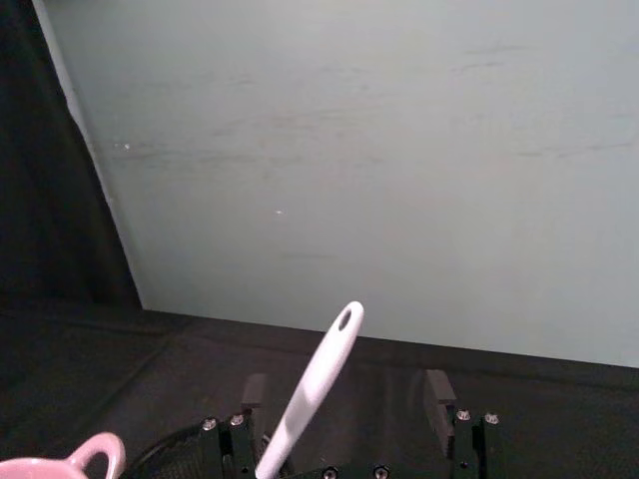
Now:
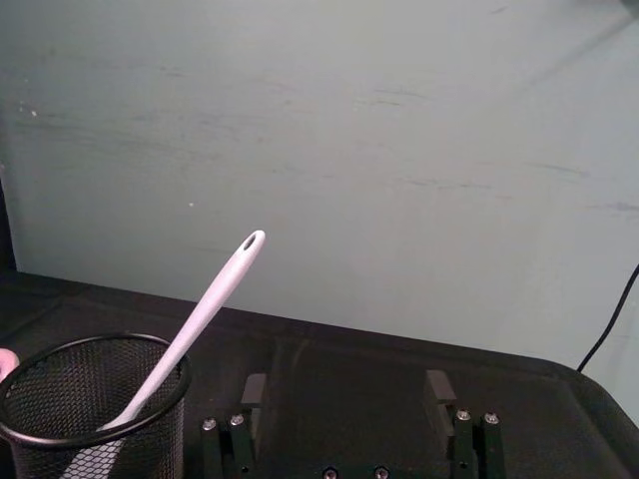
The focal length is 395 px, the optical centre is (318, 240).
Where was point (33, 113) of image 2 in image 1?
[126, 146]
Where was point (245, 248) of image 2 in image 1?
[340, 328]
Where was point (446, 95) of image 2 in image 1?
[560, 40]
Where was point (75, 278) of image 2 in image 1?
[185, 293]
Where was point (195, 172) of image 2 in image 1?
[278, 178]
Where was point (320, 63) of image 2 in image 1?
[396, 36]
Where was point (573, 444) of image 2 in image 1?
out of view
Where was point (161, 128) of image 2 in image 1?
[239, 139]
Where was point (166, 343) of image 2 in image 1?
[264, 436]
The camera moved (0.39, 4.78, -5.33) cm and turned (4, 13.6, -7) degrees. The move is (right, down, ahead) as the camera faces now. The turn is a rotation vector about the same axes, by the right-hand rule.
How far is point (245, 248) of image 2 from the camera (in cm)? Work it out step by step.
Match in image 1: (340, 328)
Lens distortion: small
With the camera's turn undone = (340, 328) rotated by (-4, -13.6, 7) degrees = (232, 356)
Parallax in y = 356 - 248 = 108 px
Pixels from centre = 356 - 240 = 116 px
Depth = (focal length * move down - pixels from centre * move ahead) / parallax = (395 * 4.78 - 116 * (-5.33)) / 108 = (1888.1 - (-618.28)) / 108 = 2506.38 / 108 = 23.2 cm
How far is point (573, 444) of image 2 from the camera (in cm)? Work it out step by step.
Match in image 1: out of view, so can't triangulate
Depth ~ 34.4 cm
